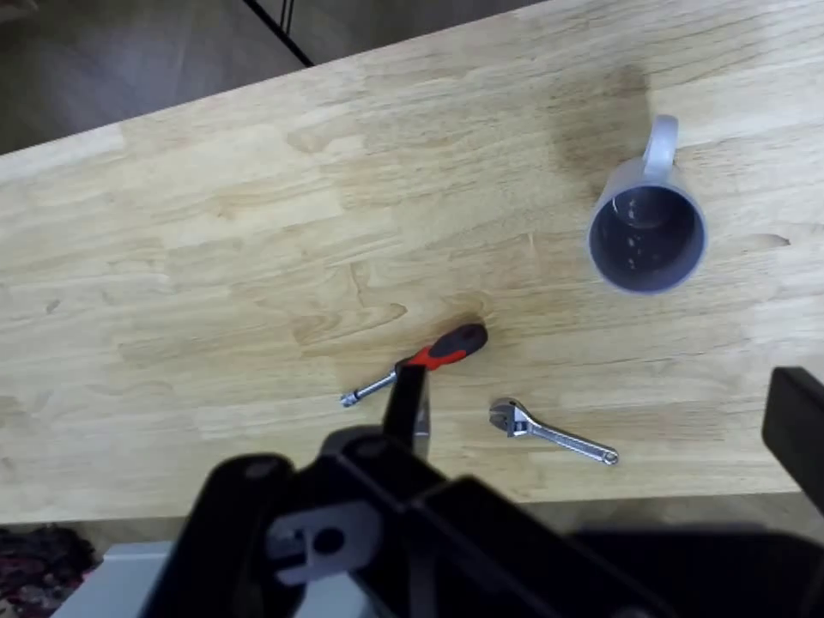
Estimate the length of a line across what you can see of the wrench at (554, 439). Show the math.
Actual size ~ 13.4 cm
Edge pixels: (491, 407), (598, 461)
Size in pixels = sqrt((598 - 491)**2 + (461 - 407)**2) = 120 px
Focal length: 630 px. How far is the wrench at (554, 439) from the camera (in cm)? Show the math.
Distance = focal length * actual size / size in pixels = 630 * 13.4 / 120 = 70.3 cm
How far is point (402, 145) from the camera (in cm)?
59.0
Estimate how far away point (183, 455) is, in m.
0.836
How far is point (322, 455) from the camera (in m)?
0.122
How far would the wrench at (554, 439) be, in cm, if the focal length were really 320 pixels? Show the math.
Distance = focal length * actual size / size in pixels = 320 * 13.4 / 120 = 35.7 cm
